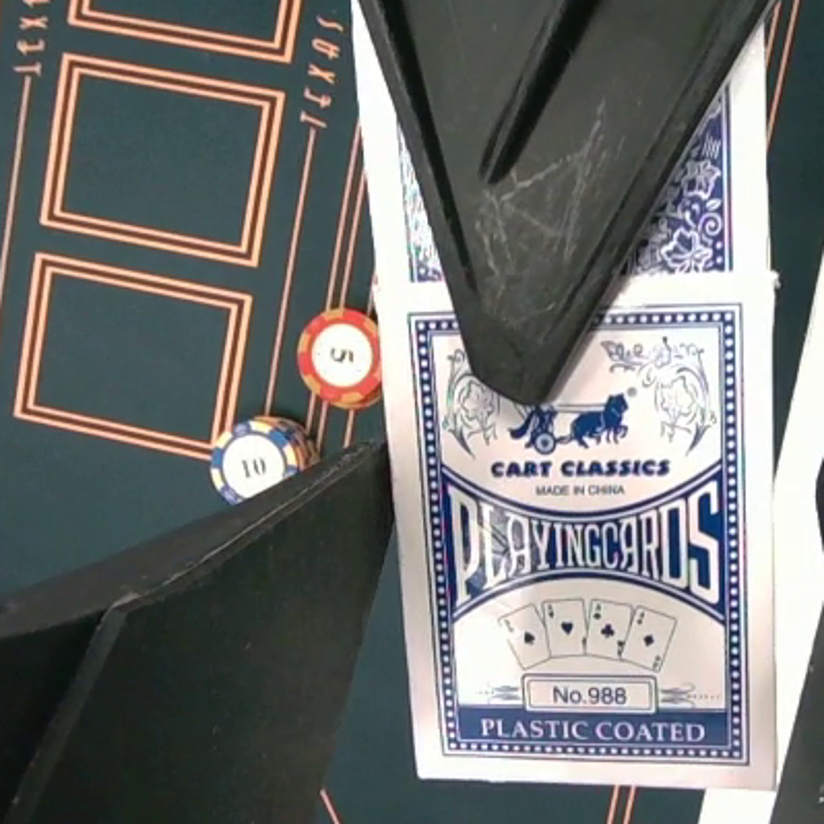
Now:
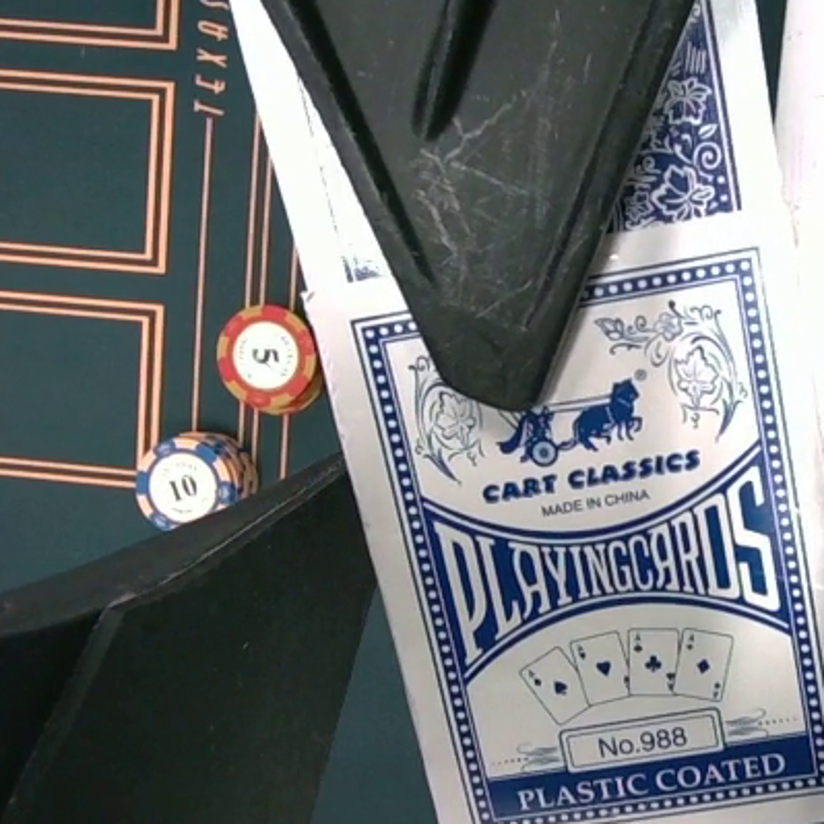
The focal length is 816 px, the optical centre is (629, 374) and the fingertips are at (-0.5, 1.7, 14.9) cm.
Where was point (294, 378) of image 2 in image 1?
[365, 379]
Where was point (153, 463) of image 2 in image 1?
[229, 442]
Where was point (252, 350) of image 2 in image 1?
[330, 348]
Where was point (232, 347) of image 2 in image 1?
[312, 344]
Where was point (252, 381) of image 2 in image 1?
[327, 377]
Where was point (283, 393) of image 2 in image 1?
[354, 391]
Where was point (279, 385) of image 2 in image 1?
[351, 383]
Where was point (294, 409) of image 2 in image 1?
[360, 406]
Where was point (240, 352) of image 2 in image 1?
[319, 349]
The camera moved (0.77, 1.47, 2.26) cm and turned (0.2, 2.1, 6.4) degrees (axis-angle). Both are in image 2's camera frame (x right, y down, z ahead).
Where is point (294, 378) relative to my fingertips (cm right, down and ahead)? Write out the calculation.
Same point in image 1: (365, 379)
Lens distortion: small
With the camera's turn undone = (365, 379) rotated by (-0.2, -2.1, -6.4) degrees = (334, 413)
Parallax in x = 334 - 294 = 40 px
Pixels from centre = 334 - 629 = -295 px
Depth = (focal length * move right - pixels from centre * move ahead) / parallax = (816 * 0.77 - (-295) * 2.26) / 40 = (628.32 - (-666.7)) / 40 = 1295.02 / 40 = 32.4 cm
Right of the camera ~ -13.5 cm
Down from the camera ~ 0.2 cm
Offset = (right, down, depth) - fingertips = (-13.5, 0.2, 32.4) - (-0.5, 1.7, 14.9) = (-13.0, -1.5, 17.5) cm
Between the fingers? no
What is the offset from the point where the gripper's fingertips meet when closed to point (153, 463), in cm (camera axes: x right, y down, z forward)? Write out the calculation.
Same point in image 1: (229, 442)
Lens distortion: small
With the camera's turn undone = (229, 442) rotated by (-0.2, -2.1, -6.4) degrees = (202, 493)
Parallax in x = 202 - 153 = 49 px
Pixels from centre = 202 - 629 = -427 px
Depth = (focal length * move right - pixels from centre * move ahead) / parallax = (816 * 0.77 - (-427) * 2.26) / 49 = (628.32 - (-965.02)) / 49 = 1593.34 / 49 = 32.5 cm
Right of the camera ~ -19.2 cm
Down from the camera ~ 3.6 cm
Offset = (right, down, depth) - fingertips = (-19.2, 3.6, 32.5) - (-0.5, 1.7, 14.9) = (-18.7, 1.9, 17.6) cm
Between the fingers? no
